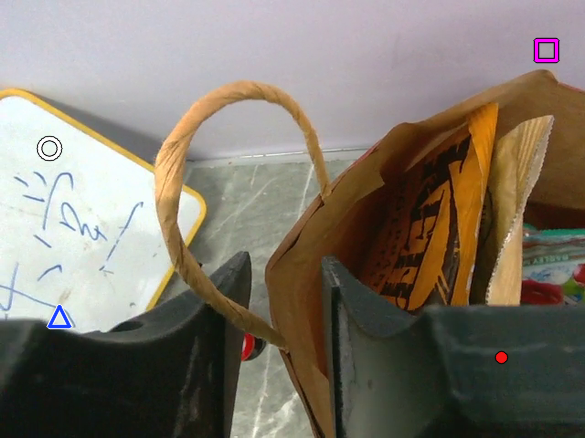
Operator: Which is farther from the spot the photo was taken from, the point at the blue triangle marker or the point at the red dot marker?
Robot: the point at the blue triangle marker
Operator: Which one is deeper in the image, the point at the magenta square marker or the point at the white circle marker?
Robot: the point at the white circle marker
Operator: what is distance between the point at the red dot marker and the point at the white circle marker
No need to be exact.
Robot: roughly 392 mm
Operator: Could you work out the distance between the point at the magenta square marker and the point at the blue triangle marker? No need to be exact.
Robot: roughly 474 mm
